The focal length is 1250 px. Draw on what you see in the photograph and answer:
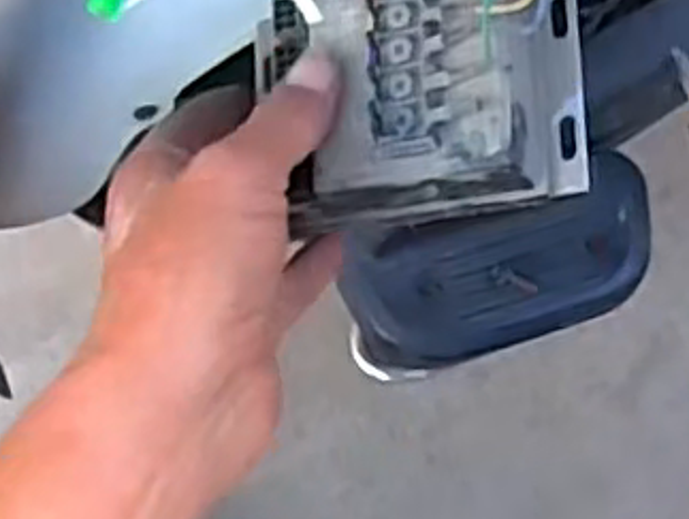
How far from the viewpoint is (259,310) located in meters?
0.35

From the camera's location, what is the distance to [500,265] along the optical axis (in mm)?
586

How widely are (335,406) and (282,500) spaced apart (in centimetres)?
7.6

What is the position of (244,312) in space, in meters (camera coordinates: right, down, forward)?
(-0.028, 0.015, 0.347)

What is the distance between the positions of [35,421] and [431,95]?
0.517 ft

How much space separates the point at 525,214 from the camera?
1.924 feet

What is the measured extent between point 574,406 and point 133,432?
0.53 m

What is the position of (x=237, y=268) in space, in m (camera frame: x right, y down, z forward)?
(-0.029, 0.003, 0.346)

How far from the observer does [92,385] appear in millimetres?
331

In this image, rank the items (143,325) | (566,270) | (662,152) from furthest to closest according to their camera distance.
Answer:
1. (662,152)
2. (566,270)
3. (143,325)

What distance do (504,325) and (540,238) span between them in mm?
45

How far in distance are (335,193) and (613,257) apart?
0.743ft

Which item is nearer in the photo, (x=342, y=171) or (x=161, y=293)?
(x=161, y=293)

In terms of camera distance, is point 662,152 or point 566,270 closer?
point 566,270

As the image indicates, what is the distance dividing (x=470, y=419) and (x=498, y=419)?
0.061 feet

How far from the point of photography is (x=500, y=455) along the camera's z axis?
0.81 m

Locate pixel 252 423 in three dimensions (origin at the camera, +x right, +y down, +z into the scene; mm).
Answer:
(-26, 47, 357)

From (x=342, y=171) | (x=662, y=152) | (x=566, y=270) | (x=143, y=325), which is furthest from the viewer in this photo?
(x=662, y=152)

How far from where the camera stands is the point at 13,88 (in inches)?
19.61

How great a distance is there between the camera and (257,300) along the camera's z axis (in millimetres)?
353

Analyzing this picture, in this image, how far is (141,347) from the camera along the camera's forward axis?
1.101ft

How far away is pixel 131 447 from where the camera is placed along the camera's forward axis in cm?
32.7
